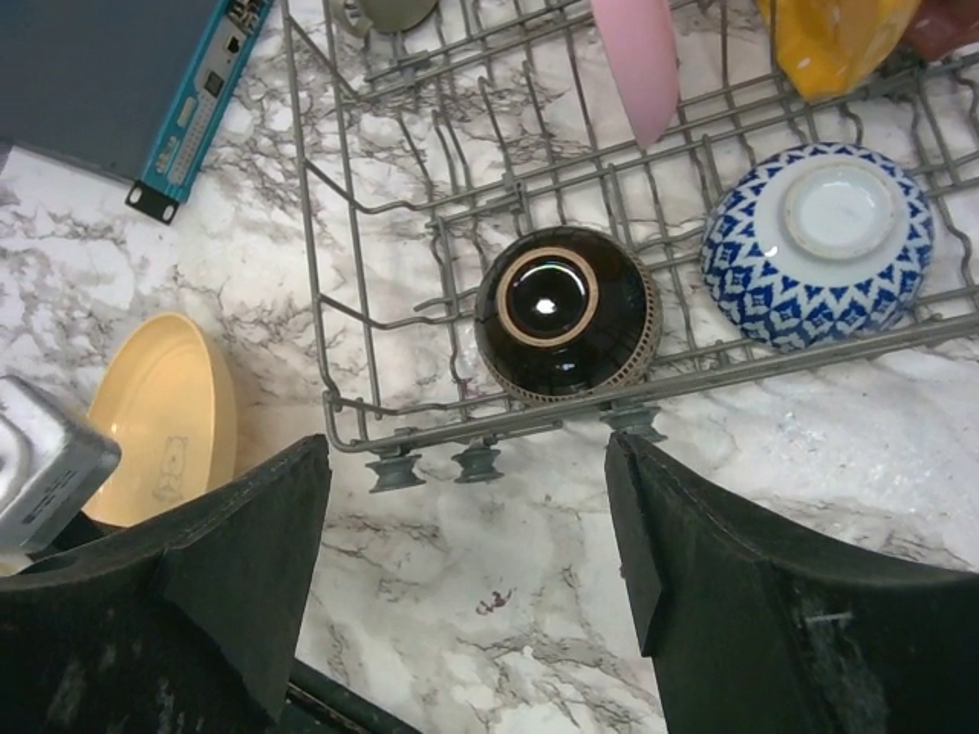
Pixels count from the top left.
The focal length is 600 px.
Prompt: If the robot picked up the pink plate at column 634, row 26, which horizontal direction would it need to carry it to reach the yellow plate at column 164, row 398?
Response: Left

Prompt: For the blue-white bowl at column 817, row 245, the stationary target, which direction must the yellow plate at column 164, row 398 be moved horizontally in the image?
Response: Right

Prompt: Which way does the yellow plate at column 164, row 398 need to move relative to the camera to reach the pink plate at column 634, row 26, farther or closer?
Response: Closer

Prompt: Depth from the camera, the blue-white bowl at column 817, row 245 as reference: is the yellow plate at column 164, row 398 farther or closer?
Response: Farther

Prompt: To land on the pink plate at column 634, row 26, should the blue-white bowl at column 817, row 245 move up or down on screen?
Response: Up

Prompt: Does the pink plate at column 634, row 26 need to move down or up in the image so that it reaches the yellow plate at column 164, row 398?
Response: Down

